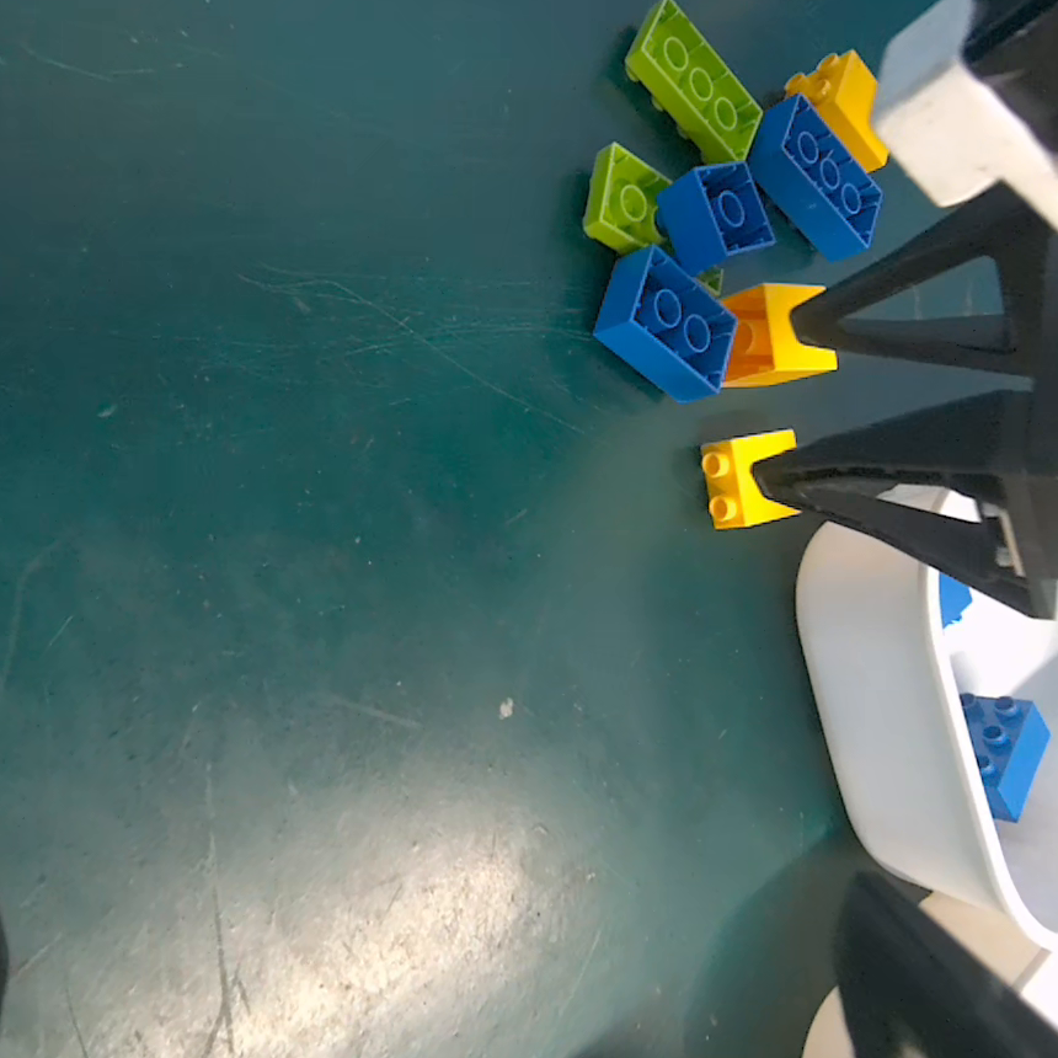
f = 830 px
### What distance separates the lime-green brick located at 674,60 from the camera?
32.9cm

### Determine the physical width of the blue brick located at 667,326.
5.4cm

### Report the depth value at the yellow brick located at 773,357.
30.4cm

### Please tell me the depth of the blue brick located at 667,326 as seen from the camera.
29.2cm

